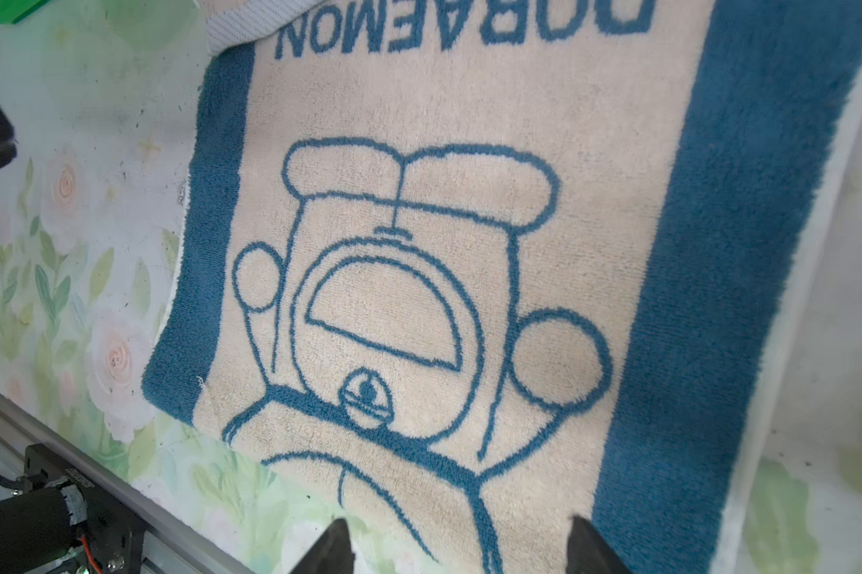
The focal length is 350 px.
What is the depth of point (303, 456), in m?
0.22
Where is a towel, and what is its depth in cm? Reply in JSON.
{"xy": [506, 201], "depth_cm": 17.0}
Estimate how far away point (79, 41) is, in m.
0.33
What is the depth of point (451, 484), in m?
0.19
